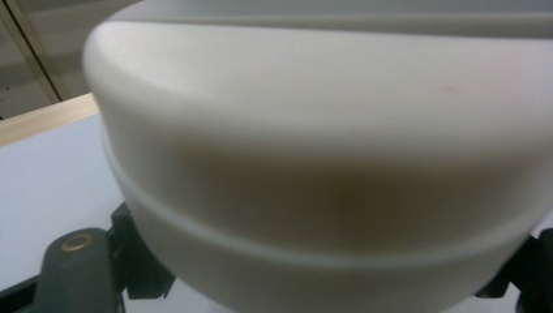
Quick check: how far is the point at (x=9, y=157) from the point at (x=51, y=210)? (in metres)
0.078 m.
Which one is closer up, the point at (x=93, y=214) or the point at (x=73, y=50)?
The point at (x=93, y=214).
Need depth of the point at (x=48, y=81) from the camera. (in metres)
1.099 m.
How much farther into the scene does the point at (x=9, y=157) lie than the point at (x=59, y=223)? (in metres)
0.046 m.
Please report the distance between the lens and the point at (x=51, y=210). (in metres)
0.166 m.
